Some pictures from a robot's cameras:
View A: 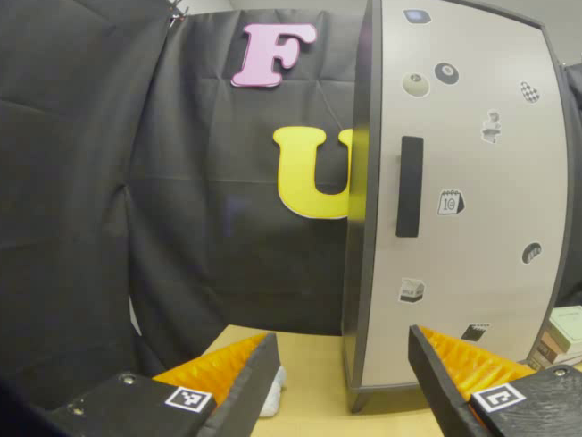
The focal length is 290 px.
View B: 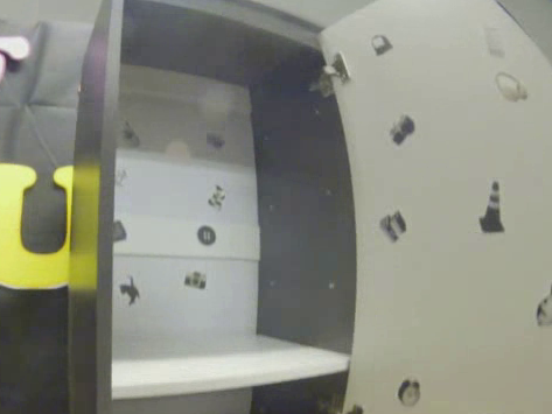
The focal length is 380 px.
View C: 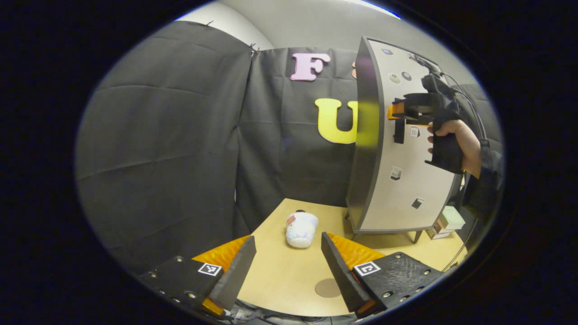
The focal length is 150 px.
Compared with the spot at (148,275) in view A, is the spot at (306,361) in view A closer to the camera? yep
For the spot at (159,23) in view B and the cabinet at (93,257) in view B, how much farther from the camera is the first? about 8.9 inches
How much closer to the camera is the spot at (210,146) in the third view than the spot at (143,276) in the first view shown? 7.4 inches
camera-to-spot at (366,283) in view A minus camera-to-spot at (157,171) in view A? about -19.8 inches
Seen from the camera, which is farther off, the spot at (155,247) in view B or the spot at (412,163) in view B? the spot at (155,247) in view B
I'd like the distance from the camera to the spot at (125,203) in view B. about 25.6 inches
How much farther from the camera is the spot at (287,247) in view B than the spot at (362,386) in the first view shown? 10.2 inches
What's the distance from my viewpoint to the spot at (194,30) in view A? about 36.3 inches
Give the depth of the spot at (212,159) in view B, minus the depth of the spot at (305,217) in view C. 9.2 inches
